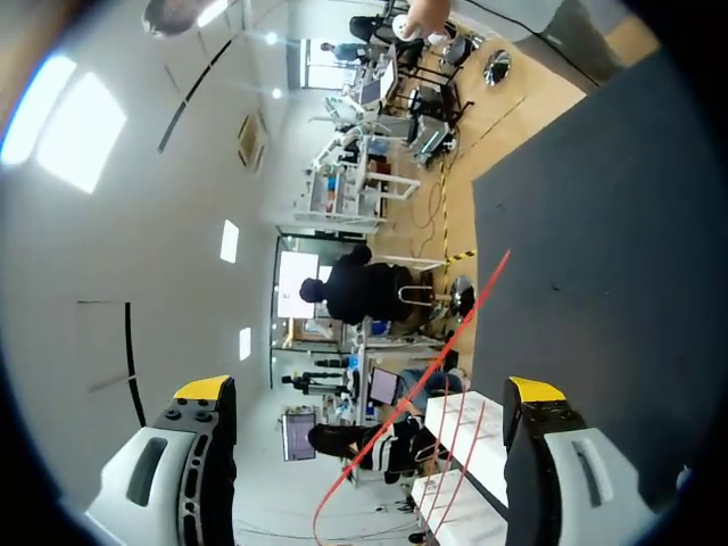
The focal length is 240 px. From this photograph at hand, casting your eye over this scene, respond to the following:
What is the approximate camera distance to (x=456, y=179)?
195.0 cm

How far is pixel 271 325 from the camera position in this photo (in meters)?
5.765

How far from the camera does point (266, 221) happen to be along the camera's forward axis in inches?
172.65

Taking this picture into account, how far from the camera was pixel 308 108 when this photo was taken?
4436 mm

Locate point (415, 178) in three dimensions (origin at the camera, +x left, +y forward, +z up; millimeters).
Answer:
(-606, 2956, 1335)

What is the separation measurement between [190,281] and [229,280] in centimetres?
116.2

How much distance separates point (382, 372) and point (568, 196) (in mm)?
1519

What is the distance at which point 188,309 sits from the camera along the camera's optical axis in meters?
2.152

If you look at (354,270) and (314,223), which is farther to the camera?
(314,223)

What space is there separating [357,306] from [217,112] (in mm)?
2785

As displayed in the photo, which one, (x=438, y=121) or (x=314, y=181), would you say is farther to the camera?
(x=314, y=181)

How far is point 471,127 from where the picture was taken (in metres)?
1.645

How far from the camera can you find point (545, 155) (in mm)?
270

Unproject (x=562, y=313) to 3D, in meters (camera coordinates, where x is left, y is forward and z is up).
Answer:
(-0.267, 0.251, -0.048)

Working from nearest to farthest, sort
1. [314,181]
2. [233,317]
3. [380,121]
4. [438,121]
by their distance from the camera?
1. [438,121]
2. [380,121]
3. [233,317]
4. [314,181]

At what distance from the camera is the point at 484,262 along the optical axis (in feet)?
1.471

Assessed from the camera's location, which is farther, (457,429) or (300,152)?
(300,152)

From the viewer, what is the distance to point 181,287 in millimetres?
2003

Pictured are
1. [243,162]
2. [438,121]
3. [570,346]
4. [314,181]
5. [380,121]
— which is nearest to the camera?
[570,346]

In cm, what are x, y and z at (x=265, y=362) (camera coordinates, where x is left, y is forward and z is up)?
(265.9, 543.9, -213.2)

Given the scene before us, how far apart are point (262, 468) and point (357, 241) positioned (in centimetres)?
545.7

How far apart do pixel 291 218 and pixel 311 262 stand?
2723 mm

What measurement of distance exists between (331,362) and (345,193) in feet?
11.514
